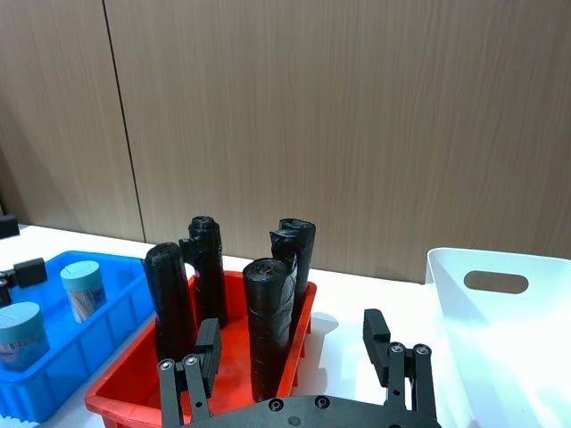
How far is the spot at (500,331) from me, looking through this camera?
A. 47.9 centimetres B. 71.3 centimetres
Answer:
A.
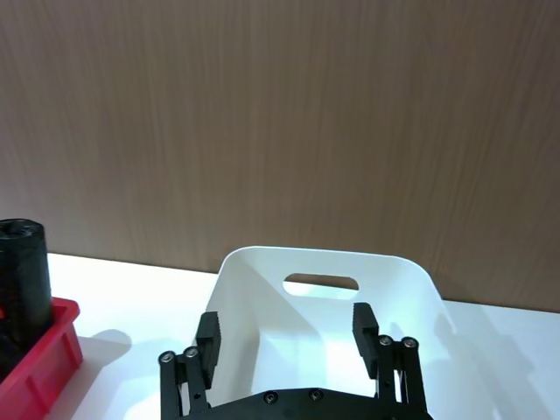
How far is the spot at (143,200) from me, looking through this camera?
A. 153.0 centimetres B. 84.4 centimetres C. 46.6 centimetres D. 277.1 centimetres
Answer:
C.
